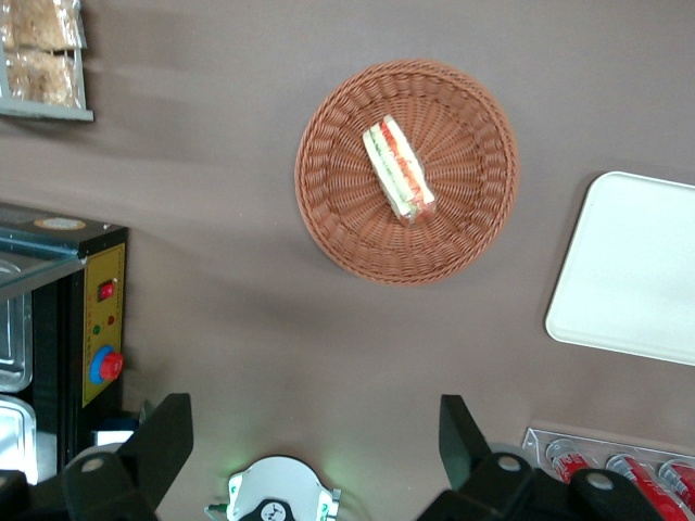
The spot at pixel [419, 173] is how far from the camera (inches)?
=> Estimated at 19.8 in.
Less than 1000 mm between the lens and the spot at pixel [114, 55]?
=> Yes.
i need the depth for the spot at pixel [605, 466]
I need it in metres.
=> 0.704 m.
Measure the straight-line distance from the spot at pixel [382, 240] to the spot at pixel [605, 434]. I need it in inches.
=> I'd say 20.2 in.
